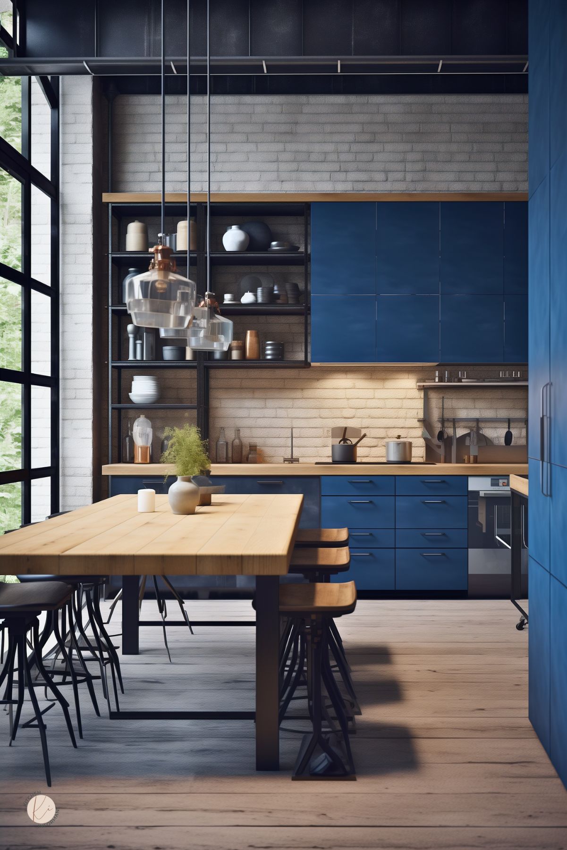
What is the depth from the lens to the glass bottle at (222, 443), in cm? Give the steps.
Edges: (221, 427), (221, 463)
Real size across the line of sight ~ 29.5 cm
Size in the image = 463 - 427 = 36 px
Focal length ~ 730 px
Distance = focal length * real size / size in the image = 730 * 29.5 / 36 = 598.2 cm
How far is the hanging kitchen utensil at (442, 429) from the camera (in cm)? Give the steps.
Edges: (442, 397), (441, 443)
Real size across the line of sight ~ 38.3 cm
Size in the image = sqrt((442 - 441)**2 + (443 - 397)**2) = 46 px
Distance = focal length * real size / size in the image = 730 * 38.3 / 46 = 607.8 cm
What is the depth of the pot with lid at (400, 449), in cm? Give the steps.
Edges: (399, 435), (398, 463)
Real size across the line of sight ~ 22.6 cm
Size in the image = sqrt((399 - 398)**2 + (463 - 435)**2) = 28 px
Distance = focal length * real size / size in the image = 730 * 22.6 / 28 = 589.2 cm
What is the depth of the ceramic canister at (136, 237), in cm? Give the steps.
Edges: (136, 220), (136, 251)
Real size across the line of sight ~ 24.8 cm
Size in the image = 251 - 220 = 31 px
Distance = focal length * real size / size in the image = 730 * 24.8 / 31 = 584.0 cm
